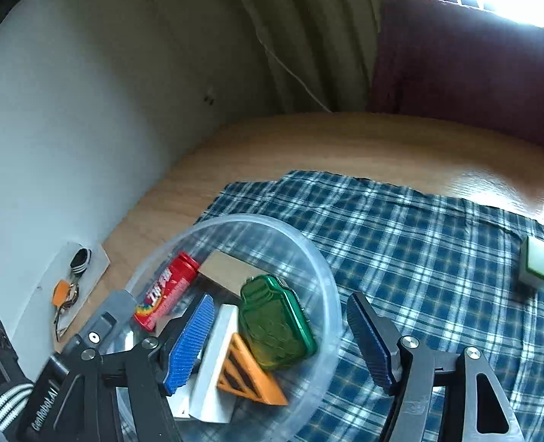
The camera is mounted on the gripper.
Q: Let me know the depth of the plaid cloth at (414, 240).
A: about 7 inches
Q: For this photo, is the orange wedge at (250, 379) or the point at (342, 177) closer to the camera?
A: the orange wedge at (250, 379)
Q: which is nearer, the point at (312, 204) or the point at (347, 287)
A: the point at (347, 287)
Q: Depth reading at the point at (247, 56)?
A: about 23 inches
